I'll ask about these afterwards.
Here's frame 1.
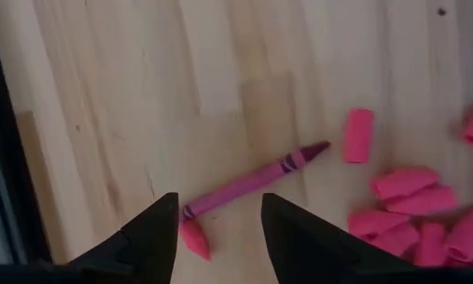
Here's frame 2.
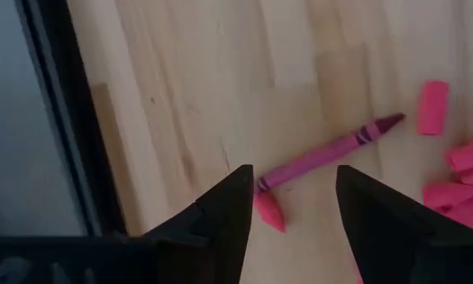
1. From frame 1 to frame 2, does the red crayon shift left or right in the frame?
right
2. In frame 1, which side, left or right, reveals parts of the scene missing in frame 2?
right
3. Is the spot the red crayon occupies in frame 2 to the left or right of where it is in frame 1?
right
